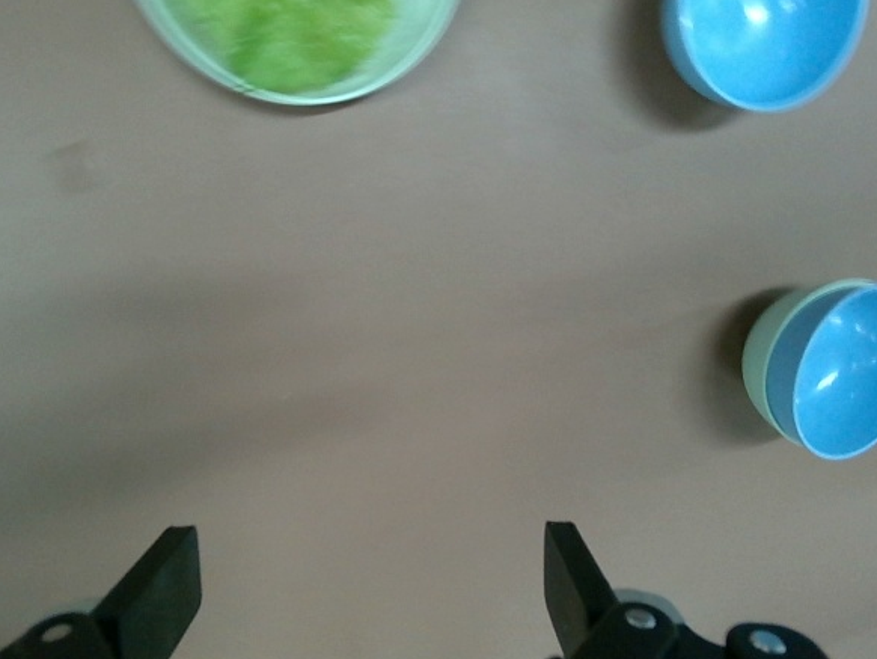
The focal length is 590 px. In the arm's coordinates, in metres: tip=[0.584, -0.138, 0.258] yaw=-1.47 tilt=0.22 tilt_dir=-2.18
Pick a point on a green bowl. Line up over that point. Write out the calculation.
Green bowl: at (767, 353)
Going straight down, the gripper lands at: (335, 318)
Gap right in the picture ≈ 0.314 m
Gap up in the picture ≈ -0.033 m
Picture right, in the arm's axes = (cos(yaw), sin(yaw)) = (cos(-1.47), sin(-1.47)) = (0.101, -0.995)
Picture up, in the arm's axes = (-sin(yaw), cos(yaw)) = (0.995, 0.101)
Move = gap right × picture right + gap up × picture up = 0.314 × (0.101, -0.995) + (-0.033) × (0.995, 0.101) = (-0.001, -0.316) m
Goal = tip + move = (0.584, -0.138) + (-0.001, -0.316) = (0.583, -0.454) m
Length of the move = √((-0.001)² + (-0.316)²) = 0.316 m
Already lined up (within 0.02 m)? 0.316 ≥ 0.02, so no
